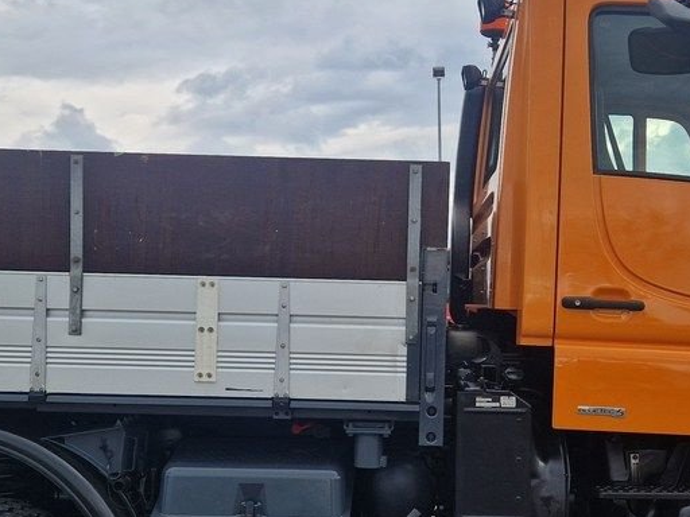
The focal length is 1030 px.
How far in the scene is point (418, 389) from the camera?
12.0 ft

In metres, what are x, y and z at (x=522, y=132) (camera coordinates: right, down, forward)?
(0.66, -0.47, 3.82)

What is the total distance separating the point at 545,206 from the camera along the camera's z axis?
146 inches

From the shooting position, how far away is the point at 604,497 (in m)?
3.72

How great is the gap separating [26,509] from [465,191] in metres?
2.55

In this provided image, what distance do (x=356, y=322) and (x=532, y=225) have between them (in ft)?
2.38

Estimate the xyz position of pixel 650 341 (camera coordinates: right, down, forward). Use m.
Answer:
(1.10, 0.30, 3.64)

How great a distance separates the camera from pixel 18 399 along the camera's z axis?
3.75 meters

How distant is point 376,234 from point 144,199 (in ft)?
2.73

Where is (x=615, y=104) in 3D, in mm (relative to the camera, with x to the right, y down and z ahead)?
(996, -567, 3765)

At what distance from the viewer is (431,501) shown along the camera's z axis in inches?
158

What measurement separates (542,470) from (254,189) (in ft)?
4.88

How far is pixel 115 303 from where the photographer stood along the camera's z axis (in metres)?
3.71

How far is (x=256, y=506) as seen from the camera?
3.74 m

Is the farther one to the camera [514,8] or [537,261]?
[514,8]

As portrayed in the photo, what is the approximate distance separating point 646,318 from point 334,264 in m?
1.13

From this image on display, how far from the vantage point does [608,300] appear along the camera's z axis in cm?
364

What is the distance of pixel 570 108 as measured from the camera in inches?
148

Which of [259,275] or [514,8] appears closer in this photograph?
[259,275]

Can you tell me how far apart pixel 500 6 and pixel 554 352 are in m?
1.92
